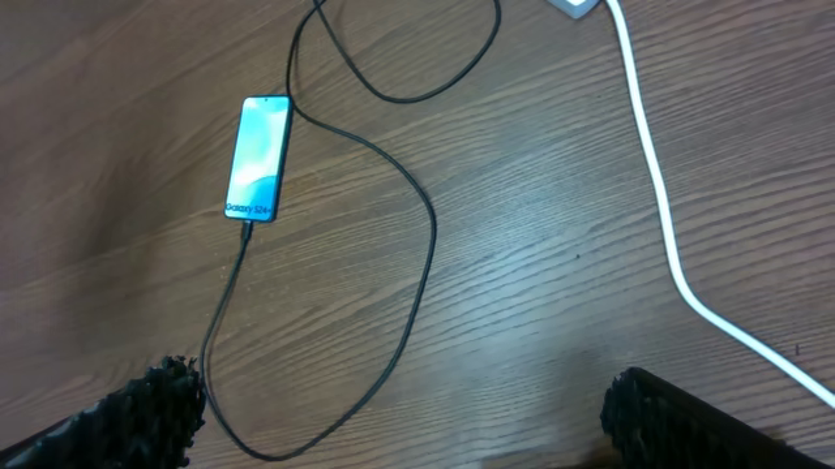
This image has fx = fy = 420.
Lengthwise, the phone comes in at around 158 millimeters.
